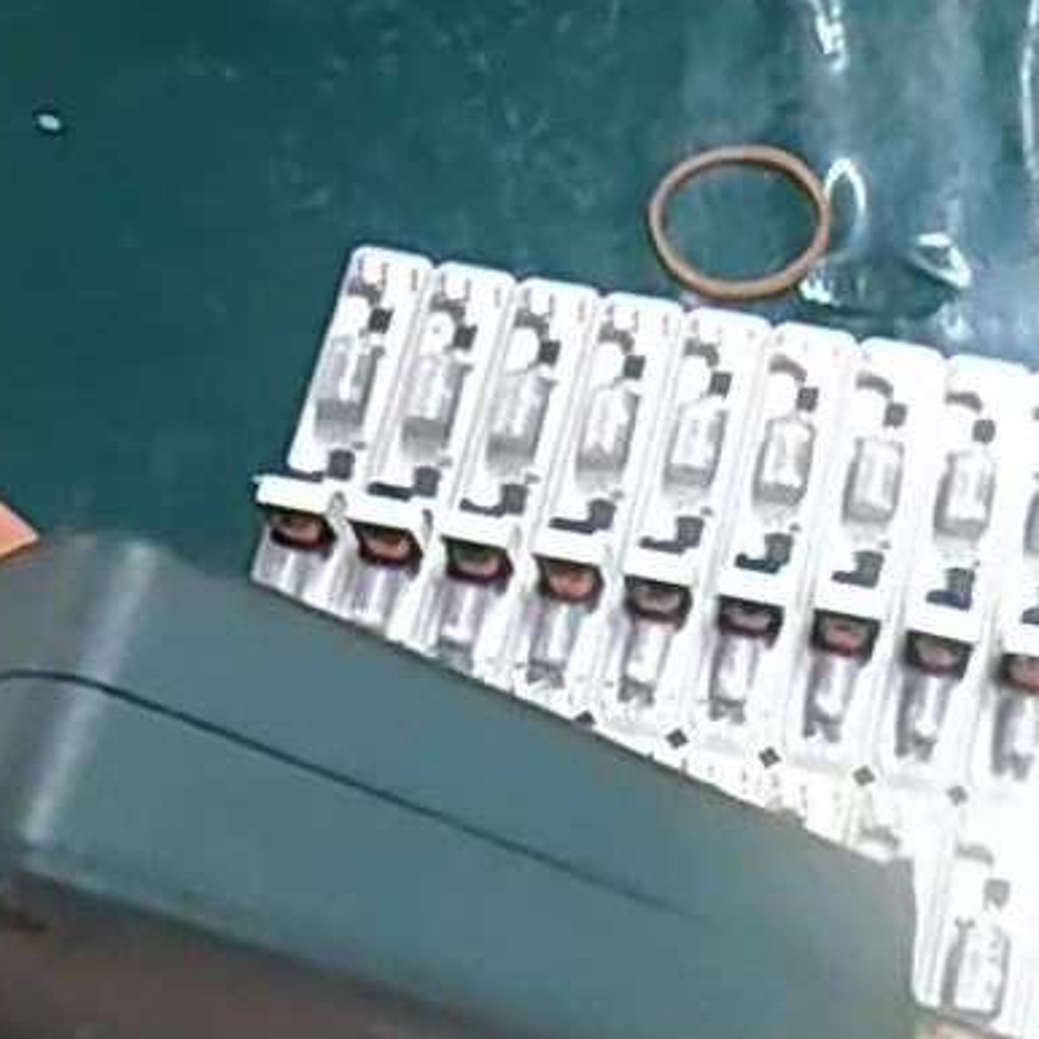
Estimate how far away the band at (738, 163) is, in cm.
29.6
